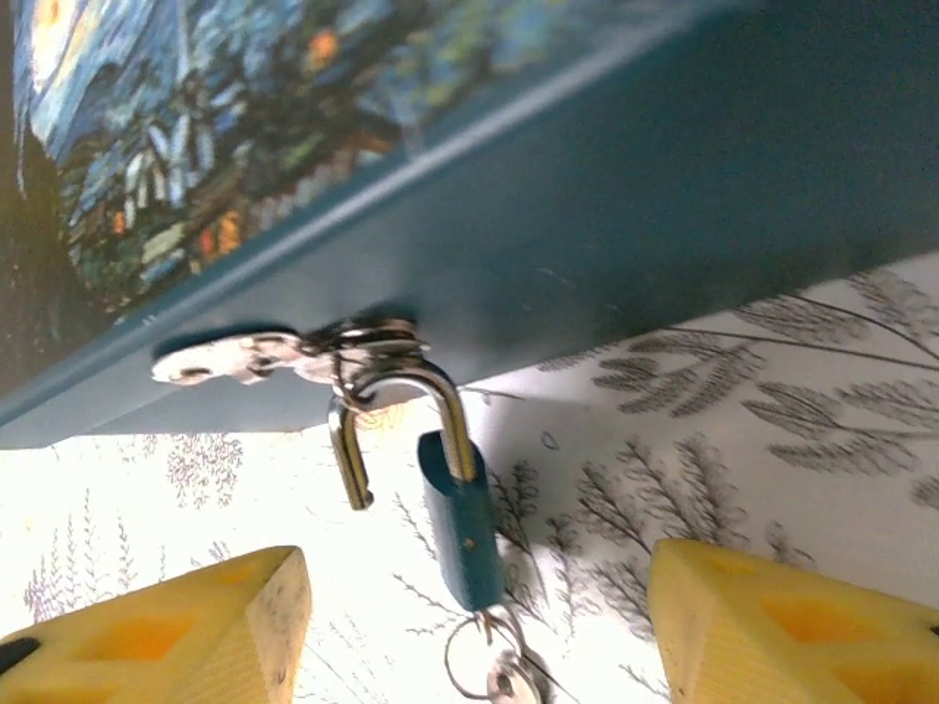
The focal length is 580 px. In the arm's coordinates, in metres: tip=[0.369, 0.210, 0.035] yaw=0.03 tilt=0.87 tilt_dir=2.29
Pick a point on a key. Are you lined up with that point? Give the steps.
Key: pixel (506, 676)
Where the gripper would land if lowered vertically: (508, 562)
Gap right in the picture ≈ -0.011 m
Gap up in the picture ≈ -0.026 m
Picture right, in the arm's axes = (cos(yaw), sin(yaw)) = (cos(0.03), sin(0.03)) = (1.000, 0.030)
Picture up, in the arm's axes = (-sin(yaw), cos(yaw)) = (-0.030, 1.000)
Move = gap right × picture right + gap up × picture up = -0.011 × (1.000, 0.030) + (-0.026) × (-0.030, 1.000) = (-0.010, -0.026) m
New position = tip + move = (0.369, 0.210) + (-0.010, -0.026) = (0.359, 0.184) m
Length of the move = √((-0.010)² + (-0.026)²) = 0.028 m
Lined up (within 0.02 m)? 0.028 ≥ 0.02, so no
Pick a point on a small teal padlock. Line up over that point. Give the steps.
Small teal padlock: pixel (457, 521)
Where the gripper would land if lowered vertically: (508, 562)
Gap right in the picture ≈ -0.004 m
Gap up in the picture ≈ 0.007 m
Picture right, in the arm's axes = (cos(yaw), sin(yaw)) = (cos(0.03), sin(0.03)) = (1.000, 0.030)
Picture up, in the arm's axes = (-sin(yaw), cos(yaw)) = (-0.030, 1.000)
Move = gap right × picture right + gap up × picture up = -0.004 × (1.000, 0.030) + 0.007 × (-0.030, 1.000) = (-0.004, 0.007) m
New position = tip + move = (0.369, 0.210) + (-0.004, 0.007) = (0.365, 0.217) m
Length of the move = √((-0.004)² + 0.007²) = 0.008 m
Lined up to begin with (within 0.02 m)? 0.008 < 0.02, so yes
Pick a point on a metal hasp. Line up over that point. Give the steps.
Metal hasp: pixel (279, 354)
Where the gripper would land if lowered vertically: (508, 562)
Gap right in the picture ≈ 0.001 m
Gap up in the picture ≈ 0.030 m
Picture right, in the arm's axes = (cos(yaw), sin(yaw)) = (cos(0.03), sin(0.03)) = (1.000, 0.030)
Picture up, in the arm's axes = (-sin(yaw), cos(yaw)) = (-0.030, 1.000)
Move = gap right × picture right + gap up × picture up = 0.001 × (1.000, 0.030) + 0.030 × (-0.030, 1.000) = (0.000, 0.030) m
New position = tip + move = (0.369, 0.210) + (0.000, 0.030) = (0.369, 0.240) m
Length of the move = √(0.000² + 0.030²) = 0.030 m
Lined up to begin with (within 0.02 m)? 0.030 ≥ 0.02, so no
